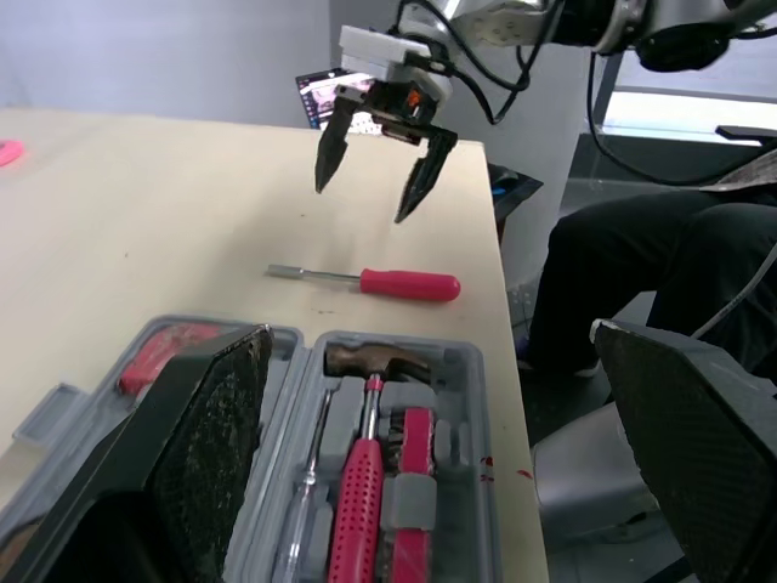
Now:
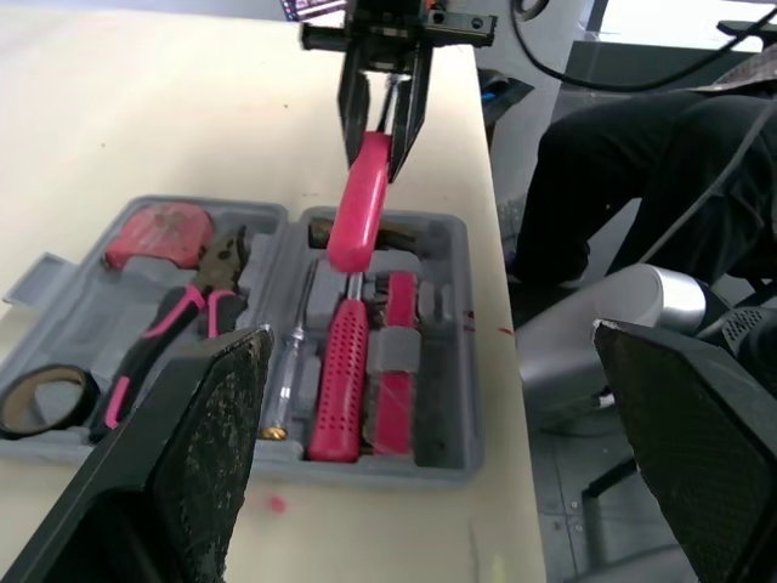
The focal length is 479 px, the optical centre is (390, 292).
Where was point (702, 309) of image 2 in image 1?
hidden
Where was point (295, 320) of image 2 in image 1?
[308, 460]
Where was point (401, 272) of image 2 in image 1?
[416, 408]
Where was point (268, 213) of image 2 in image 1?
[285, 335]
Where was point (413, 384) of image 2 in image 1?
[429, 544]
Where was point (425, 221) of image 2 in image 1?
[441, 349]
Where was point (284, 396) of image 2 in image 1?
[293, 555]
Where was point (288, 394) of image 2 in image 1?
[297, 552]
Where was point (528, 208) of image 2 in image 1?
[540, 297]
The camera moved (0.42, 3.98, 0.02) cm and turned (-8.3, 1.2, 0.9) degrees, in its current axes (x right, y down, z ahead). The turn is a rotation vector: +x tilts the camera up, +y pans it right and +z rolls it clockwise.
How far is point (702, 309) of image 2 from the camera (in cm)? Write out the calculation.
In image 1: hidden, so can't triangulate
Depth ~ 37.7 cm
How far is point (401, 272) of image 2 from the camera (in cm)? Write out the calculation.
In image 1: (416, 408)
Lens distortion: small
With the camera's turn undone = (416, 408) rotated by (8.3, -1.2, -0.9) degrees = (407, 336)
Disparity in y = 336 - 272 = 64 px
Pixels from centre = 336 - 292 = 44 px
Depth = (focal length * move down - pixels from centre * move ahead) / disparity = (479 * 3.98 - 44 * 0.02) / 64 = (1906.42 - 0.88) / 64 = 1905.54 / 64 = 29.8 cm
